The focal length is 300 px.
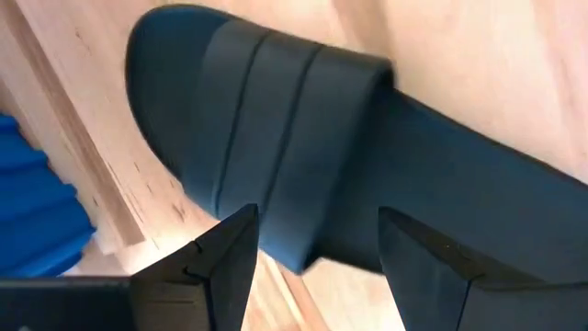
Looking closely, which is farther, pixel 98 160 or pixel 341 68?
pixel 98 160

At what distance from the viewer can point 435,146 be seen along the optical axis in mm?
159

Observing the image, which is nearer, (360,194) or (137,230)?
(360,194)

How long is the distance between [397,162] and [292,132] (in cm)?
6.4

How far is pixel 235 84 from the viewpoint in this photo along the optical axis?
0.15 meters

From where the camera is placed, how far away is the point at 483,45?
0.15 metres

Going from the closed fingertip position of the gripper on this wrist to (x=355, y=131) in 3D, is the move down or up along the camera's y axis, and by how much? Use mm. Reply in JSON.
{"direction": "up", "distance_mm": 36}

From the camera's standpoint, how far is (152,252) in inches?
8.62

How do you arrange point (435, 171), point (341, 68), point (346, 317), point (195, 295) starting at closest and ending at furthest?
point (195, 295)
point (341, 68)
point (435, 171)
point (346, 317)

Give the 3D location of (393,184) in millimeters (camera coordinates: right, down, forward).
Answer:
(55, 9, 168)

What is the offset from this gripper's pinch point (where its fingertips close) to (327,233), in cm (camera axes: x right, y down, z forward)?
(0.9, 2.2, 7.5)

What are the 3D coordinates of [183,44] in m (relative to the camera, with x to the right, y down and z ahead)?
(-0.067, -0.073, 0.175)

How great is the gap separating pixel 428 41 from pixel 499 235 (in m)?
0.11

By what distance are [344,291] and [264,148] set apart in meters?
0.12

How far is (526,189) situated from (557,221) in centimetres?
2.2

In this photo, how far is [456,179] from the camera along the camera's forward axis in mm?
159

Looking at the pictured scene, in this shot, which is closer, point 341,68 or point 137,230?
point 341,68

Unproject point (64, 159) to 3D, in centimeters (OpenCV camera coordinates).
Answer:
(-16.8, -0.6, 21.3)

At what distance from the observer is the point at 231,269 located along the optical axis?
0.240 feet

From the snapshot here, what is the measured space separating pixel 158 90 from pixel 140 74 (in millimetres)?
15

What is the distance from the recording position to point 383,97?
0.16 meters

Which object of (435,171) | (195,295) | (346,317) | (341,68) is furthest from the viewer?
(346,317)

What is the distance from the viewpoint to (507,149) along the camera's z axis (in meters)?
0.15

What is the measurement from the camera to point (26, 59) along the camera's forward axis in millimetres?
199

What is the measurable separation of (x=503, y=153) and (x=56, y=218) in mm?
283

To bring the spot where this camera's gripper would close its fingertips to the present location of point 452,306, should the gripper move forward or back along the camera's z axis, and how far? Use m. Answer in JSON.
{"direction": "back", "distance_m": 0.047}

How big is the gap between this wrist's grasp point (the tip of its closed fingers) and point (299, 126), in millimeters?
50
